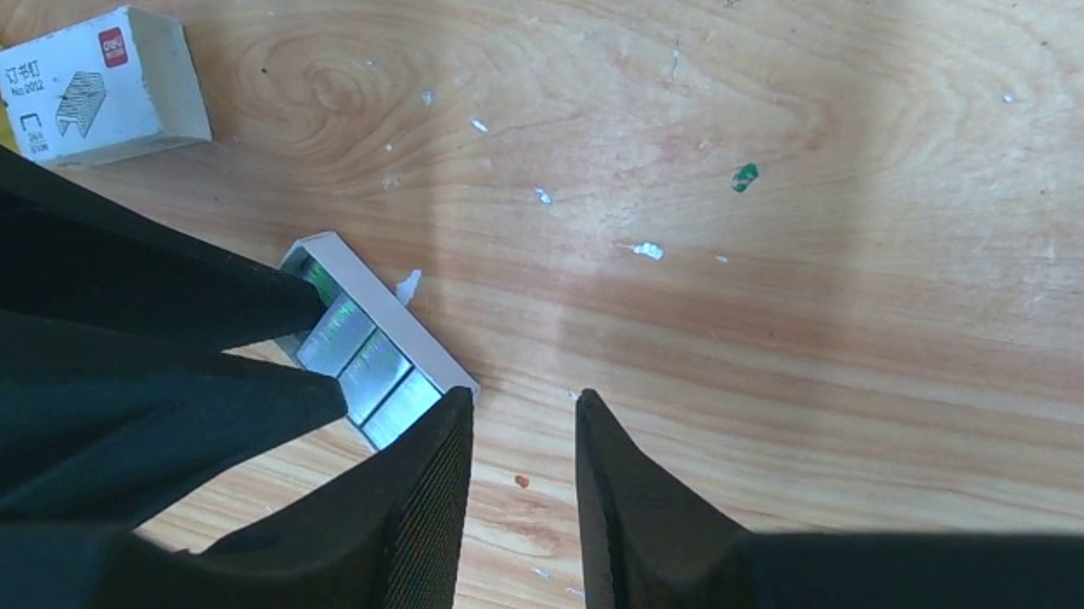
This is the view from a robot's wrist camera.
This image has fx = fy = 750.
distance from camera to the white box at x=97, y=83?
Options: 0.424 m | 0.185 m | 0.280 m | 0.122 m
0.185 m
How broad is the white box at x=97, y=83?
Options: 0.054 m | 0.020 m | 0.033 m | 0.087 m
0.033 m
